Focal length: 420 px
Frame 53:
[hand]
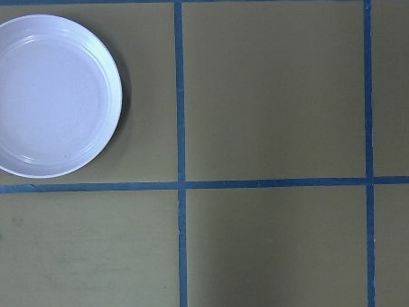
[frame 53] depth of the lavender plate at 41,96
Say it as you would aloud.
Fifty-three centimetres.
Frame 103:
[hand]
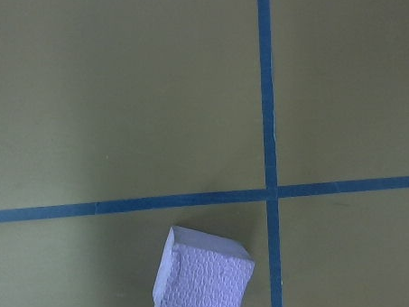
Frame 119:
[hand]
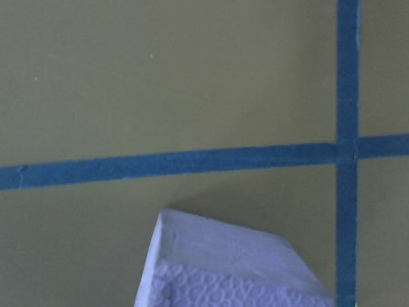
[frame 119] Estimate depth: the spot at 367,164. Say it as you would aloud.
Nineteen centimetres.
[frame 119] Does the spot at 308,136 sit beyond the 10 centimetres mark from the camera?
Yep.
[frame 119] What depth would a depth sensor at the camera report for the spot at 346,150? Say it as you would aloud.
Nineteen centimetres.
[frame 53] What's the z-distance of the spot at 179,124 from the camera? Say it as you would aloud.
Fifty-three centimetres.
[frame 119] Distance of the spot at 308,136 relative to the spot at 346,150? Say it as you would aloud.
Two centimetres.
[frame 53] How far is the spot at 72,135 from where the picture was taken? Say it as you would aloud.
Fifty-three centimetres.
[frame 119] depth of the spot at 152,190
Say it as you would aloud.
Eighteen centimetres.
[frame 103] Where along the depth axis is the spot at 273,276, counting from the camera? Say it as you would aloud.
Thirty-five centimetres.
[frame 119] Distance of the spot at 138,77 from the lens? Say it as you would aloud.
Eighteen centimetres.
